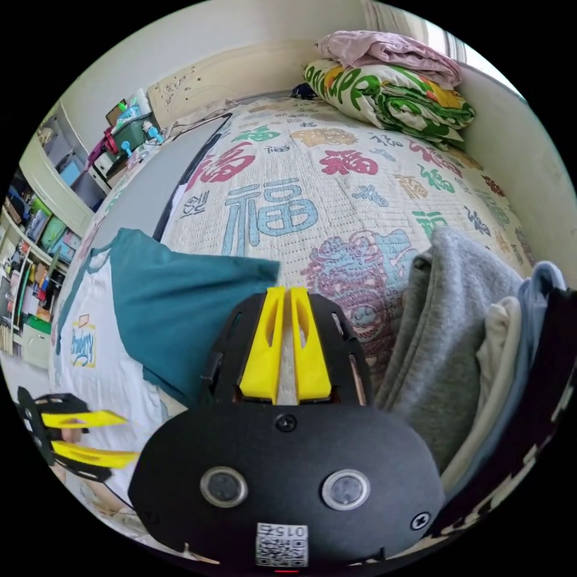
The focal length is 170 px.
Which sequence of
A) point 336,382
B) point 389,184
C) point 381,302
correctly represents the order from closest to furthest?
1. point 336,382
2. point 381,302
3. point 389,184

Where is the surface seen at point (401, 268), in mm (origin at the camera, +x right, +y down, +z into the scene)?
(172, -42, 225)

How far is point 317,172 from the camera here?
1.088ft

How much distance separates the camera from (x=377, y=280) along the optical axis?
22.2 cm

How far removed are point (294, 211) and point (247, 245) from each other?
0.346ft

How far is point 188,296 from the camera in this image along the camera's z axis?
9.20 inches

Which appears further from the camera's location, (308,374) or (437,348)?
(437,348)

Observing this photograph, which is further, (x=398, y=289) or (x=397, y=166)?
(x=397, y=166)

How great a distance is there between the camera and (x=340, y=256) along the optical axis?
9.52 inches

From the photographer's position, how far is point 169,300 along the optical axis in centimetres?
23.1

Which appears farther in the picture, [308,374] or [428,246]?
[428,246]

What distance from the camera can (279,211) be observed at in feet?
0.952

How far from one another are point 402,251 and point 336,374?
26.0 centimetres

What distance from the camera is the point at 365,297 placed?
21.6 centimetres

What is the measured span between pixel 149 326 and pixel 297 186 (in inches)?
15.04

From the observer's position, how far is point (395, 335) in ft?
0.638

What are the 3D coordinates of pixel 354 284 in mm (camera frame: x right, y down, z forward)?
(92, -16, 223)

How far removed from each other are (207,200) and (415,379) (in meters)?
0.469

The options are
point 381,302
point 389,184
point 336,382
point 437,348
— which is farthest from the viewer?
point 389,184

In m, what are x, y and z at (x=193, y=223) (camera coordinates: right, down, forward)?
(-0.199, -0.151, 0.306)

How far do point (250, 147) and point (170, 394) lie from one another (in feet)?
2.237

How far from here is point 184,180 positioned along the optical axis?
381 mm

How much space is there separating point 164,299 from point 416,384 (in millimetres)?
339
